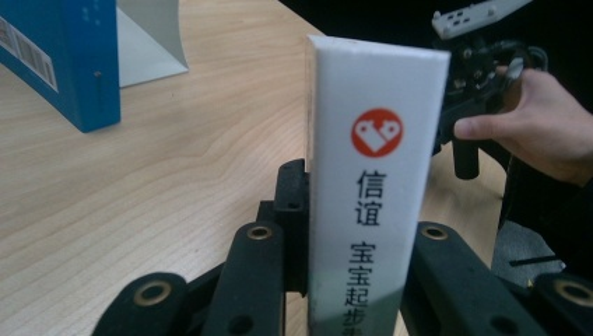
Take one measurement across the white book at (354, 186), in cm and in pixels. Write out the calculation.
Actual size ≈ 2.1 cm
Edges: (311, 185), (423, 190)
Size in the image = √((423 − 311)² + (190 − 185)²) = 112 px
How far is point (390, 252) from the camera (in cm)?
6.3
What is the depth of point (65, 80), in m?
0.188
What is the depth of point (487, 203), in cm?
36.3
